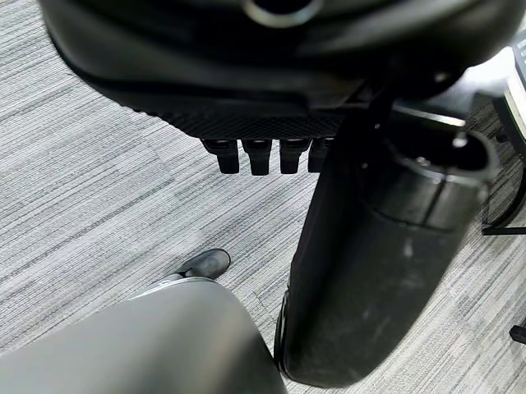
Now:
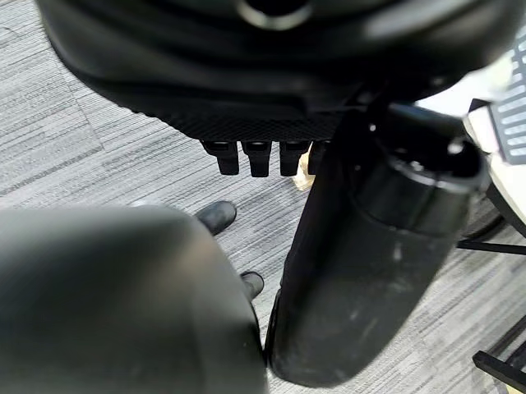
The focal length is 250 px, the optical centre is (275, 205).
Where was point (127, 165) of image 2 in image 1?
[196, 191]
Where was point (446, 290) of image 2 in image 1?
[480, 275]
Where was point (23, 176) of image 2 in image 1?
[101, 212]
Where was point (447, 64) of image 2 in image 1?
on the gripper
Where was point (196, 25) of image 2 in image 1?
on the gripper
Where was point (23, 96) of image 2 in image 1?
[92, 135]
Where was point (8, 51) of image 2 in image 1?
[70, 92]
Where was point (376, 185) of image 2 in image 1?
on the gripper
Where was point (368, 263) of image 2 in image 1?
on the gripper
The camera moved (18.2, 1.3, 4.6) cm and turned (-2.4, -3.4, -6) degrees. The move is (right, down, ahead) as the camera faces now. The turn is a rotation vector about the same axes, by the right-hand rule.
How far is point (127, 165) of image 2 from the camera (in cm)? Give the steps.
Match in image 1: (196, 191)
Lens distortion: small
With the camera's turn undone = (196, 191) rotated by (2.4, 3.4, 6) degrees = (214, 173)
Disparity in x = 214 - 127 = 87 px
Pixels from centre = 214 - 275 = -61 px
Depth = (focal length * move right - pixels from centre * move ahead) / disparity = (250 * 18.2 - (-61) * 4.6) / 87 = (4550 - (-280.6)) / 87 = 4830.6 / 87 = 55.5 cm
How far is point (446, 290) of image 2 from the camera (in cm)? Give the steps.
Match in image 1: (480, 275)
Lens distortion: small
With the camera's turn undone = (480, 275) rotated by (2.4, 3.4, 6) degrees = (495, 290)
Disparity in x = 495 - 446 = 49 px
Pixels from centre = 495 - 275 = 220 px
Depth = (focal length * move right - pixels from centre * move ahead) / disparity = (250 * 18.2 - 220 * 4.6) / 49 = (4550 - 1012) / 49 = 3538 / 49 = 72.2 cm
